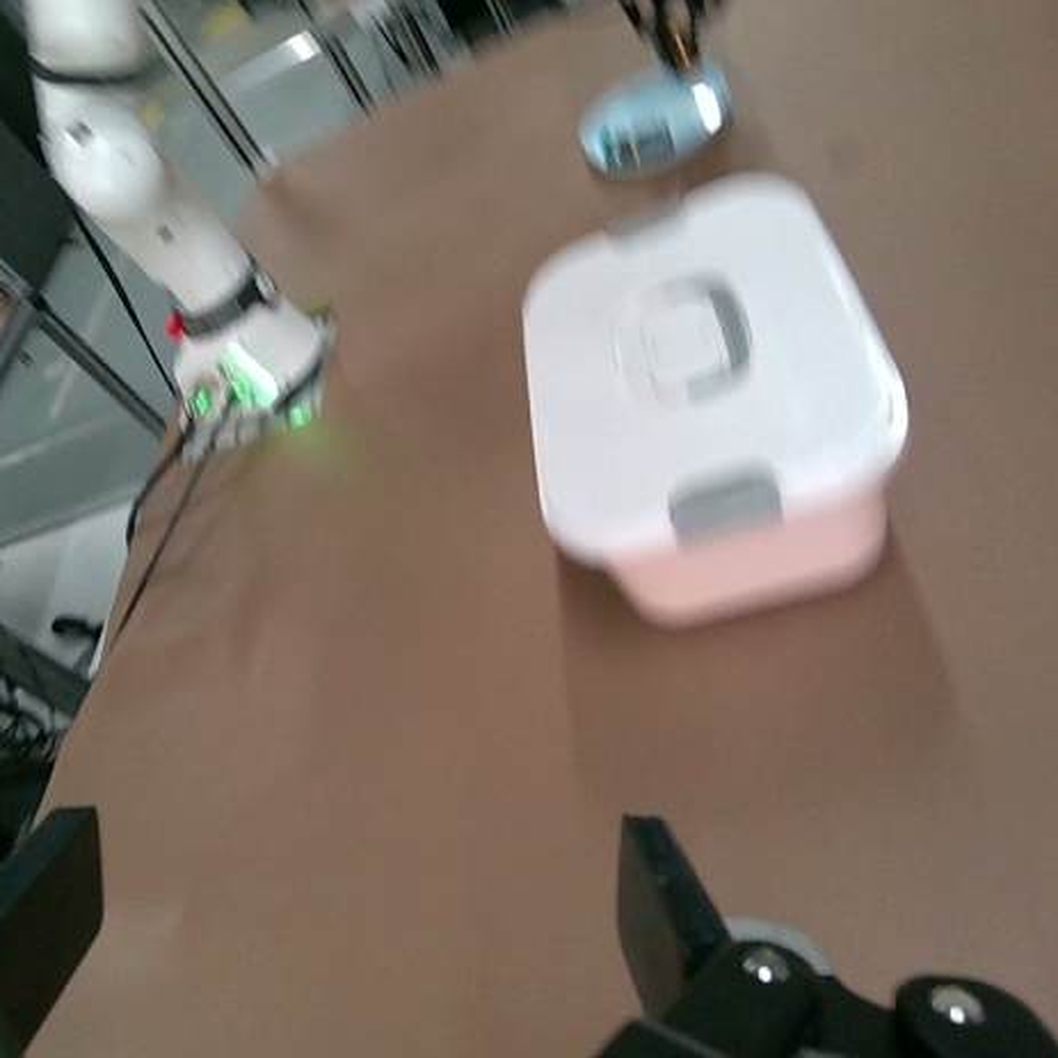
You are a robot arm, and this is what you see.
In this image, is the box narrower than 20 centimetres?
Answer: no
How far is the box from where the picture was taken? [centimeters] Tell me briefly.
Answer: The box appears at a camera distance of 60.5 centimetres.
